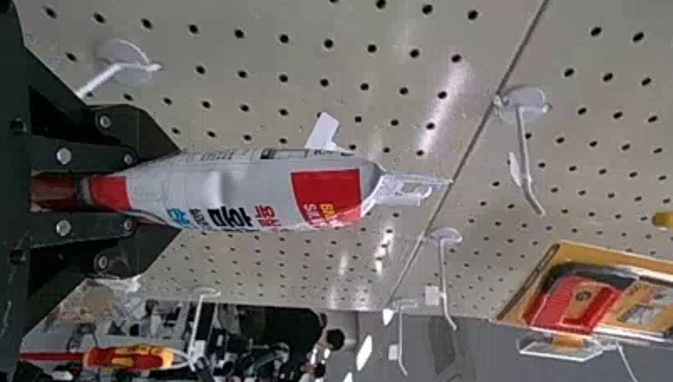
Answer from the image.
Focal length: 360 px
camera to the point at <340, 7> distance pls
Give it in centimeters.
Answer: About 22.3 centimeters.
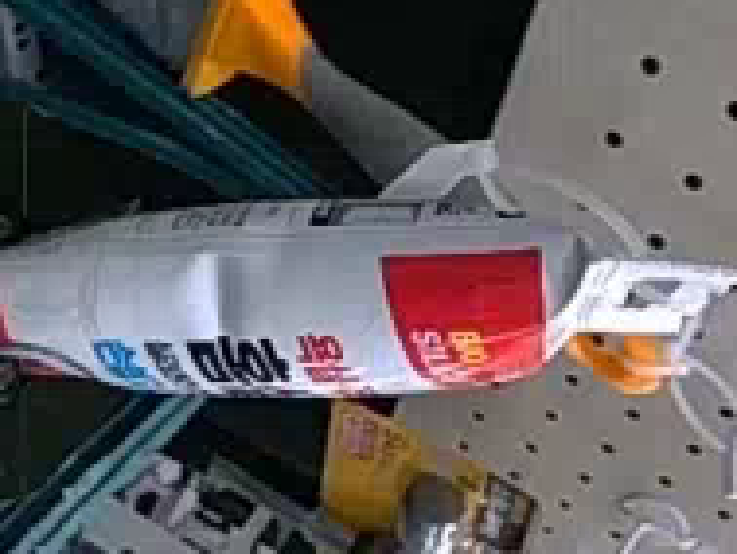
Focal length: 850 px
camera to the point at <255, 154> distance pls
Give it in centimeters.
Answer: About 41.0 centimeters.
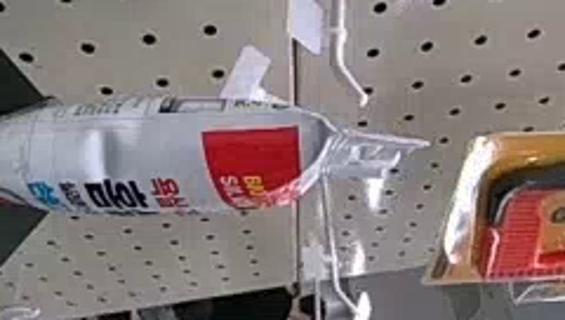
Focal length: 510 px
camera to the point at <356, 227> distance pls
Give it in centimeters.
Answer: About 42.7 centimeters.
